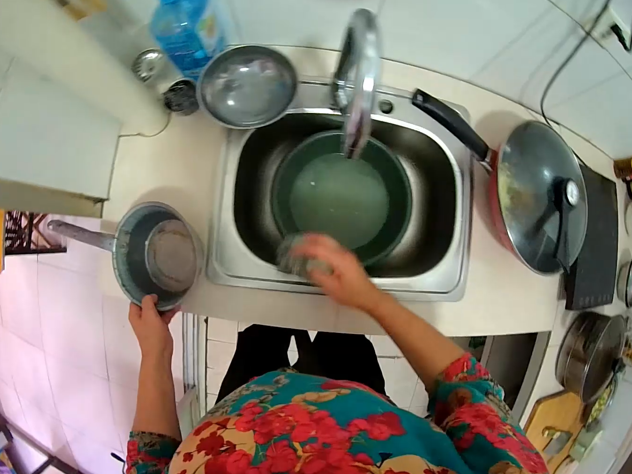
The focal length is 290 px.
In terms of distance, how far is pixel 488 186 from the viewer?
48.4cm

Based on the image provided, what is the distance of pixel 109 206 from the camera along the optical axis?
47.3 centimetres

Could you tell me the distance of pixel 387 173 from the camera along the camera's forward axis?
1.917 feet

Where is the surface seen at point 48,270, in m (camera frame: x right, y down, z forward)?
(-1.425, 0.173, 1.040)

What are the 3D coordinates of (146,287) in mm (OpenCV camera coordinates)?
(-297, 89, 442)

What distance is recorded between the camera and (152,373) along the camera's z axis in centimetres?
33.8

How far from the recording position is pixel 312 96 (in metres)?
0.436

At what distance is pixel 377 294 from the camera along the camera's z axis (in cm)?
39.9

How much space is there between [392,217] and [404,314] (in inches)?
10.33

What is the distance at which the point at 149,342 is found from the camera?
35.6 cm

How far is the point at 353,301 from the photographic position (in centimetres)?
40.0

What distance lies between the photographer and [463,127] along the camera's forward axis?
40.3cm

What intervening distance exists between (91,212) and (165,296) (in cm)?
24.2

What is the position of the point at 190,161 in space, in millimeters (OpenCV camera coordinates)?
(-229, -140, 482)

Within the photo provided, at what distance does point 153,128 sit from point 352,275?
0.463m
